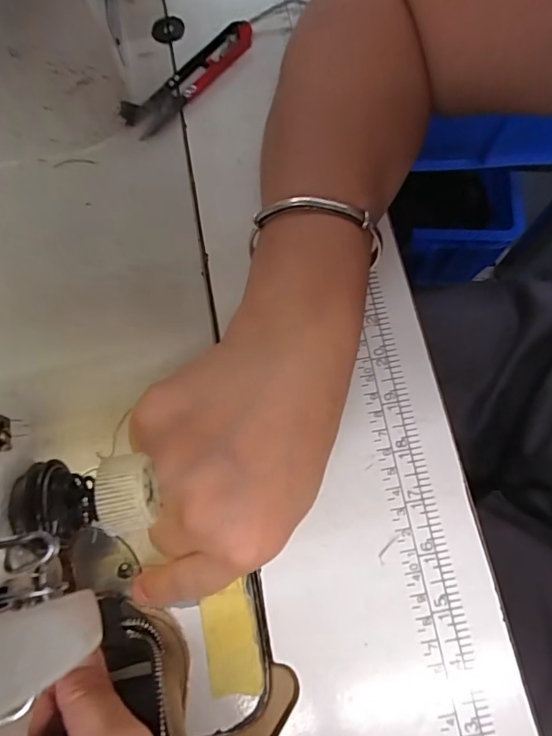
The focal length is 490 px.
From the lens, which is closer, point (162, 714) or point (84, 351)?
point (162, 714)

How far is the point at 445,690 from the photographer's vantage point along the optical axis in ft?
0.734

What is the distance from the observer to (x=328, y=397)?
0.202 m

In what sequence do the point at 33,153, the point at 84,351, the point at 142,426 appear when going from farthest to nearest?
the point at 33,153, the point at 84,351, the point at 142,426

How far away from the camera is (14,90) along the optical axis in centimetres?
26.6

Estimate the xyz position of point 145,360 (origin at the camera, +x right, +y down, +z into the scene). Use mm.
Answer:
(-72, -4, 273)

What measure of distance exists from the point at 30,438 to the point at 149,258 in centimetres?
12.0

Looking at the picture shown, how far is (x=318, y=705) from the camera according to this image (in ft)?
0.738

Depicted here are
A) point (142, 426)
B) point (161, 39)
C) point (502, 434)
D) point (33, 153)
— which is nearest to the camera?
point (142, 426)

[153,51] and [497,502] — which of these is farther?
[497,502]

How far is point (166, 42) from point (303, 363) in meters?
0.275

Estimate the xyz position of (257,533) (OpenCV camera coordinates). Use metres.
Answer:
(-0.007, 0.060, 0.180)

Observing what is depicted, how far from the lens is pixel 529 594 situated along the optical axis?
30.8 centimetres

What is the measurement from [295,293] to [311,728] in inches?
7.68

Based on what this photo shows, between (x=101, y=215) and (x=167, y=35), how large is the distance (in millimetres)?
142

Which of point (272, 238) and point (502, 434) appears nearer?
point (272, 238)

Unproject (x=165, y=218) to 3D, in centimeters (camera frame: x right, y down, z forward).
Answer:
(-6.7, -9.1, 29.9)

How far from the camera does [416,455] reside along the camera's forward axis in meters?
0.255

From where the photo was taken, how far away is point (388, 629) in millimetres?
232

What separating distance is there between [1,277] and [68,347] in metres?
0.065

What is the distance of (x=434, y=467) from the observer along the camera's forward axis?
0.252 metres

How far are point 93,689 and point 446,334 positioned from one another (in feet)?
1.250

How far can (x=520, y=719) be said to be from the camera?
0.220m
